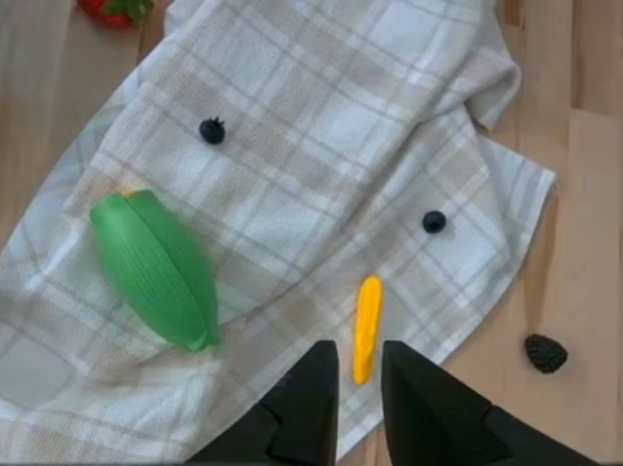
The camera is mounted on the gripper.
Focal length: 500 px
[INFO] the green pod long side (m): 0.091
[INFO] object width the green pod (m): 0.045
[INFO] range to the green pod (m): 0.241
